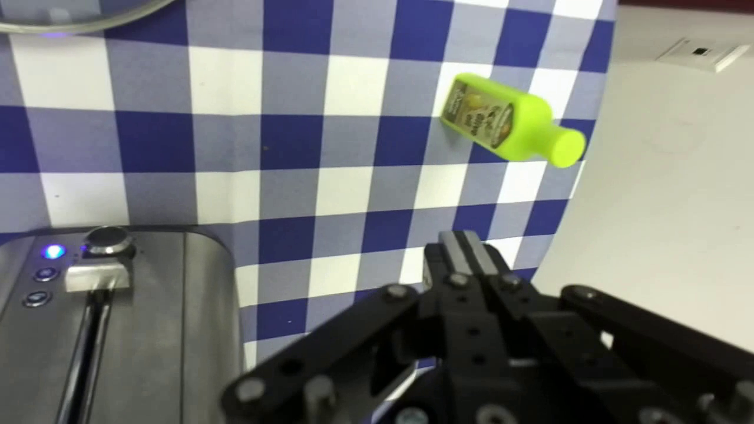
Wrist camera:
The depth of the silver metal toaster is 20.8 cm.
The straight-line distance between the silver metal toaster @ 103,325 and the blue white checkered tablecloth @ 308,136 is 16.4 cm.
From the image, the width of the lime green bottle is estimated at 3.9 cm.
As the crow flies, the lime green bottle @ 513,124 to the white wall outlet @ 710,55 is 73.1 cm.
